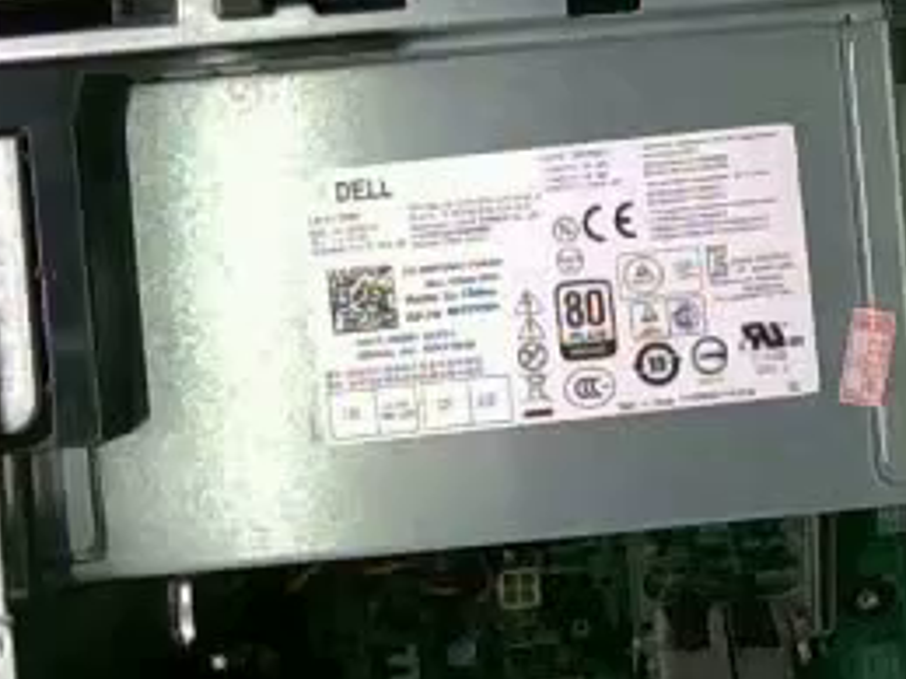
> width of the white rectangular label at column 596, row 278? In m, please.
0.042
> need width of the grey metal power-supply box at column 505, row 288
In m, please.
0.077
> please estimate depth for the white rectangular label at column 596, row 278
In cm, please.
21.6
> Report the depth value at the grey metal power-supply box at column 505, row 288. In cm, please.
21.6
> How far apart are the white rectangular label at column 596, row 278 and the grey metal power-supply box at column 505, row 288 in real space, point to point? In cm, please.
1.4
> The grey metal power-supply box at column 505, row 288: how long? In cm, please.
11.9
